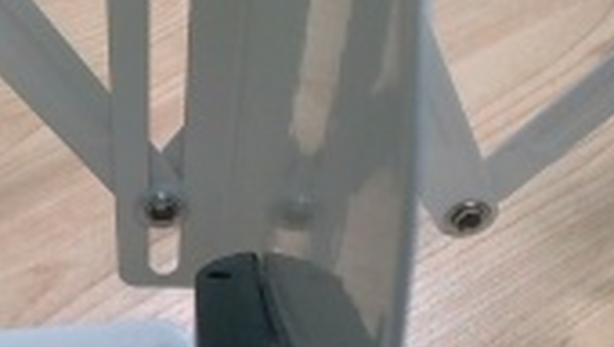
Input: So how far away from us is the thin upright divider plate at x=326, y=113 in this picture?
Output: 7.4 cm from the camera.
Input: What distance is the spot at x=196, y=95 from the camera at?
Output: It's roughly 11.2 cm from the lens.
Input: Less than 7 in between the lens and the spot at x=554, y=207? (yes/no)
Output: no
